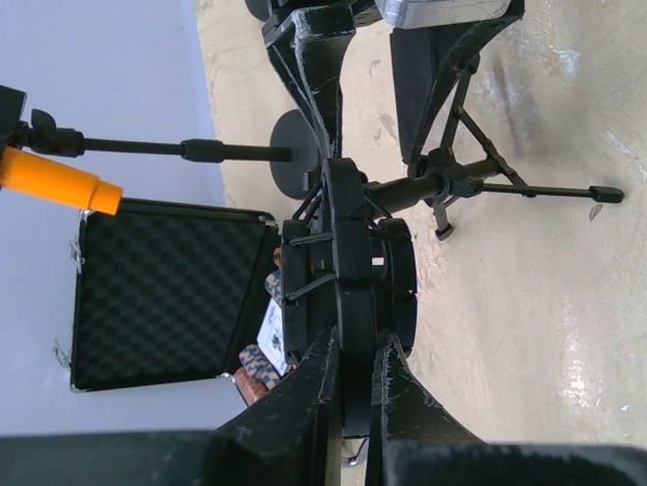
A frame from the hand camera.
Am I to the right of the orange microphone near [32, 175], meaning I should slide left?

Yes

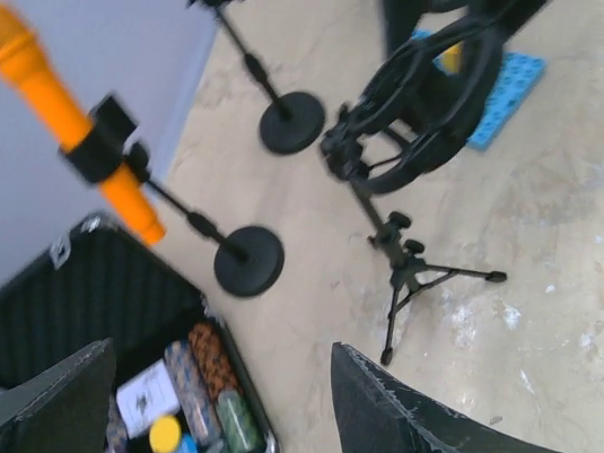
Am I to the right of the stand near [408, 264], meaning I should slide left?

No

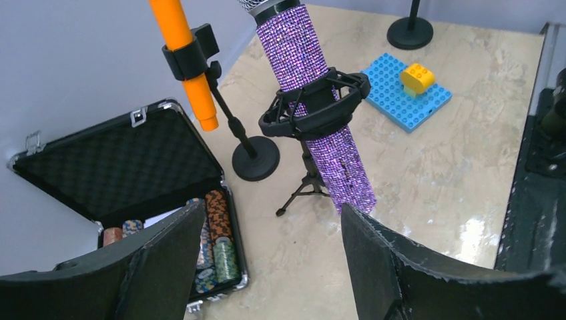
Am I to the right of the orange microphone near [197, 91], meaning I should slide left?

Yes

